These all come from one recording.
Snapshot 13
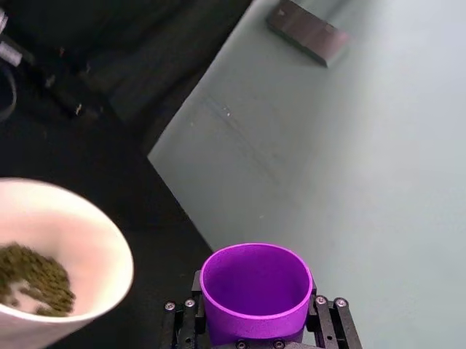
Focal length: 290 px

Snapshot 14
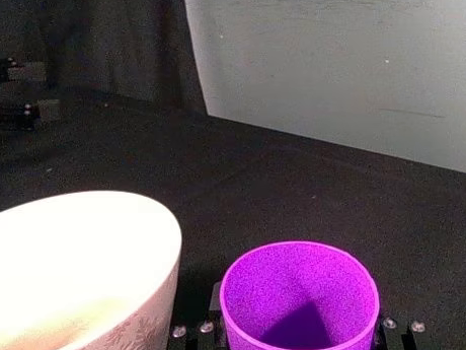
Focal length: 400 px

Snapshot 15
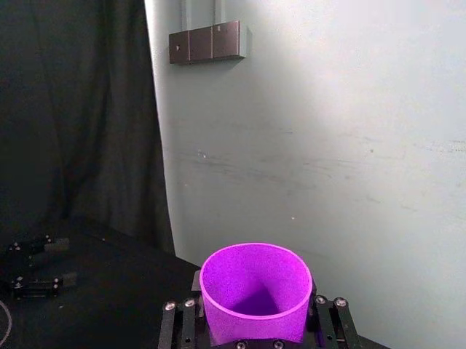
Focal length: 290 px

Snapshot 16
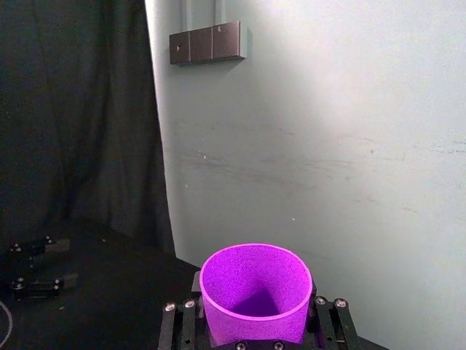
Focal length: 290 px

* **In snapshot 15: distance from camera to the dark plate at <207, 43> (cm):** 80.2
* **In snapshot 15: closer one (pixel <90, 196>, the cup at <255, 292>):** cup at <255, 292>
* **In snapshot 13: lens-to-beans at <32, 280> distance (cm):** 24.2
